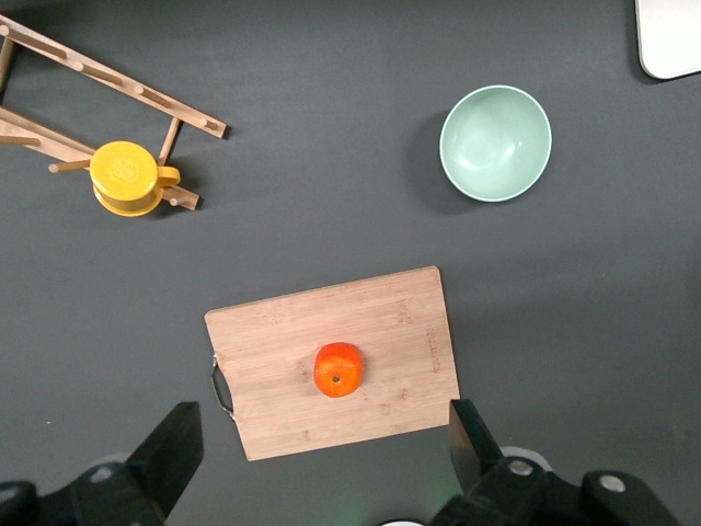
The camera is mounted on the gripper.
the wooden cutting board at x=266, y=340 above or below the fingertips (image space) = above
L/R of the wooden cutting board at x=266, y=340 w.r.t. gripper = left
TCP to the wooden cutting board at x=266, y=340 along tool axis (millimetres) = 427
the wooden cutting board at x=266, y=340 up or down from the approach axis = down
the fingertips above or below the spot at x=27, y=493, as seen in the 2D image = above
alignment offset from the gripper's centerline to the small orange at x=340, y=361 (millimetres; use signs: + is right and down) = (-8, 92)
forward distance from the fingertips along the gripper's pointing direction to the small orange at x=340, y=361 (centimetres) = 38
